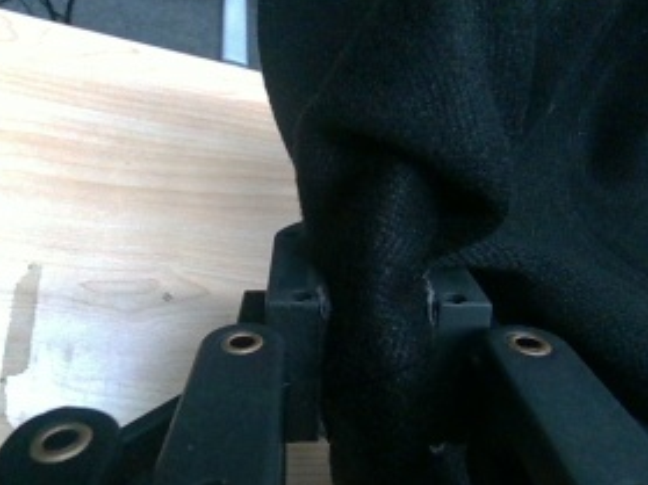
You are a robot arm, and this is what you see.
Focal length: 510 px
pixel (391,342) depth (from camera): 78 mm
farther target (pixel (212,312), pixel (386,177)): pixel (212,312)
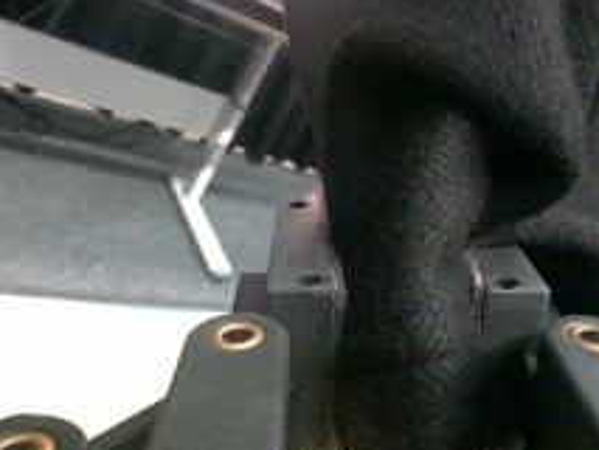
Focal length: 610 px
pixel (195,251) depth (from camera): 1795 mm
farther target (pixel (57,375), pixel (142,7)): pixel (142,7)
